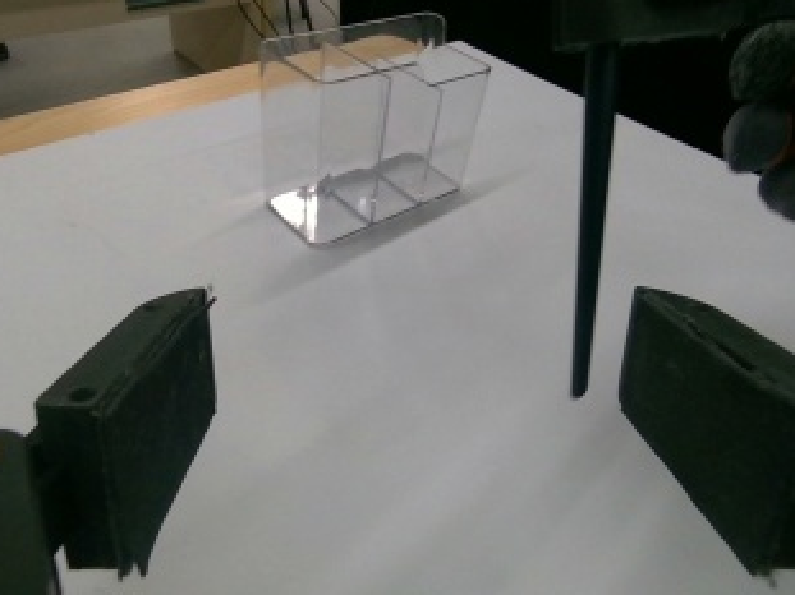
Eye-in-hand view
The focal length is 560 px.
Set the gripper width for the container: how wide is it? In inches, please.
5.3
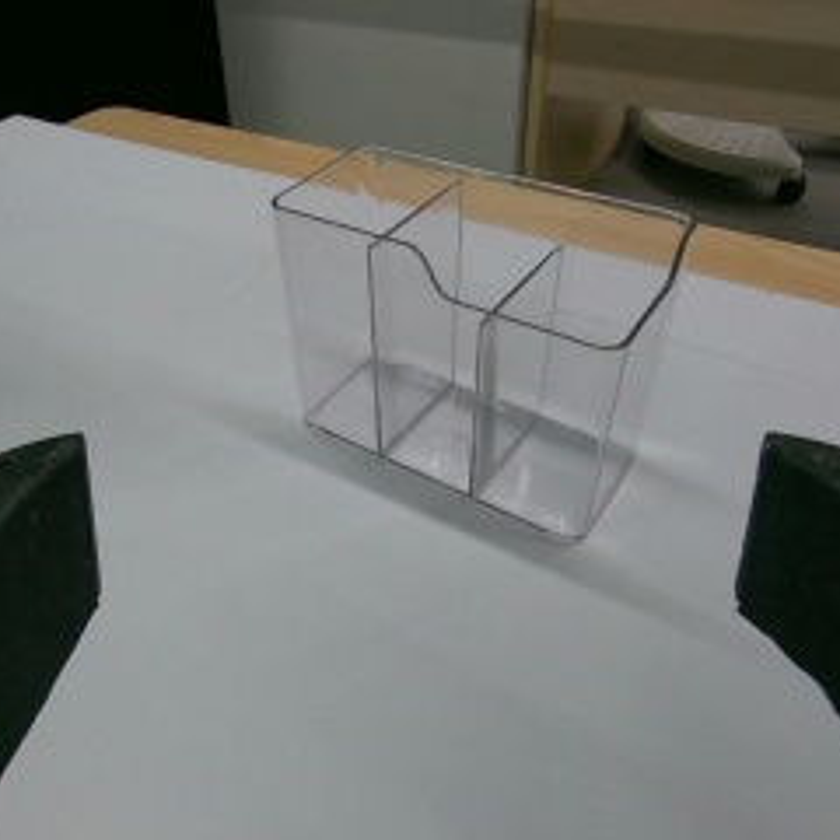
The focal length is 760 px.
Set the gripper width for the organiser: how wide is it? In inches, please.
5.1
